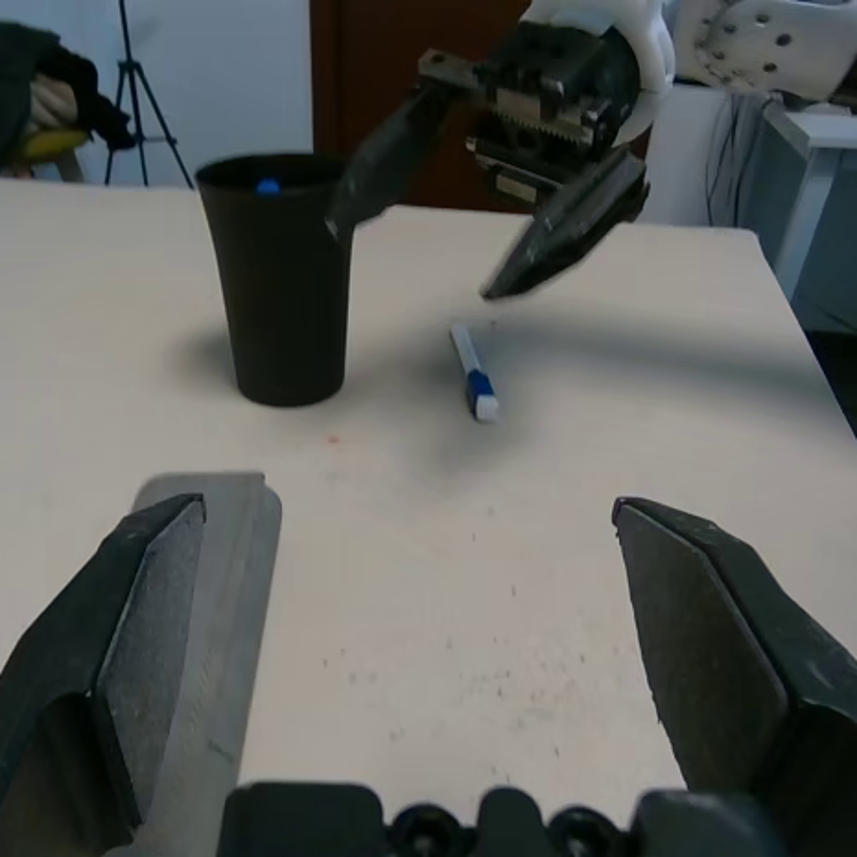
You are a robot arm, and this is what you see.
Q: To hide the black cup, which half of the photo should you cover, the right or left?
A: left
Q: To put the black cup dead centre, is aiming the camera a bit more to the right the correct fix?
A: no
